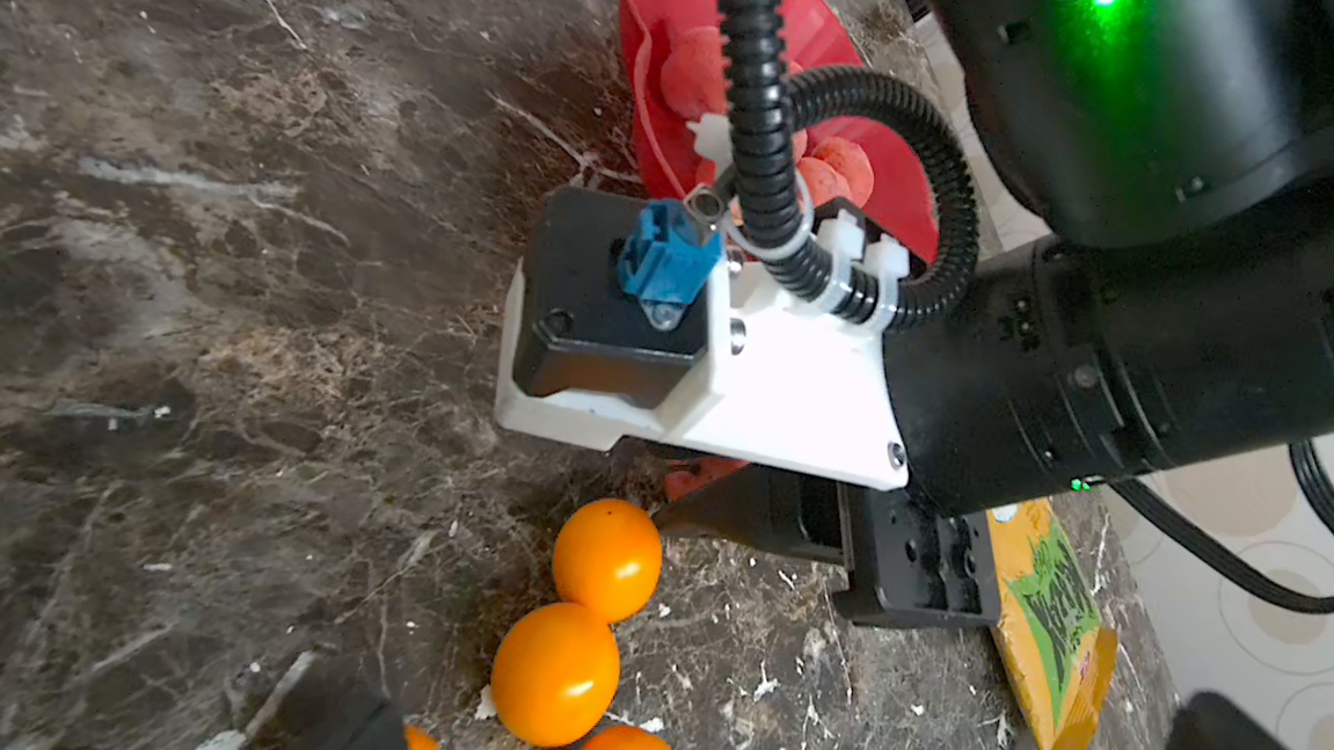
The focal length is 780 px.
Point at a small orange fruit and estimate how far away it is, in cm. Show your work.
Position in the image: (610, 540)
Endpoints: (559, 532), (658, 581)
Span in pixels = √((658 − 559)² + (581 − 532)²) = 110 px
Real span ≈ 3.2 cm
Depth = focal length × real span / span in pixels = 780 × 3.2 / 110 = 22.7 cm
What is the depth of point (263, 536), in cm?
18.4
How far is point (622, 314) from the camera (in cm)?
14.3
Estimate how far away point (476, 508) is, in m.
0.23
